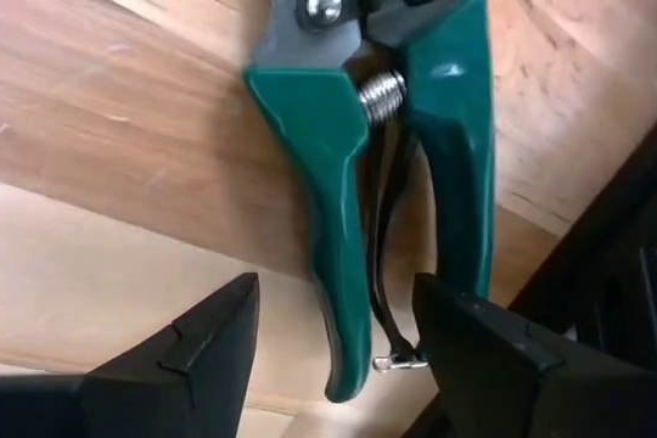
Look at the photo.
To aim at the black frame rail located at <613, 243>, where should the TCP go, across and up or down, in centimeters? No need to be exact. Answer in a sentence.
In the wrist camera view, aligning the jaws with the black frame rail located at <613, 243> takes a move of 8cm right and 1cm up.
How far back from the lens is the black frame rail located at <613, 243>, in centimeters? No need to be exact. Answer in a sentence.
The camera sees the black frame rail located at <613, 243> at a depth of 12cm.
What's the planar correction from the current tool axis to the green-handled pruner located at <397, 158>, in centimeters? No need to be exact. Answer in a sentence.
The lateral and vertical move bringing the gripper in line with the green-handled pruner located at <397, 158> is 1cm right and 4cm up.
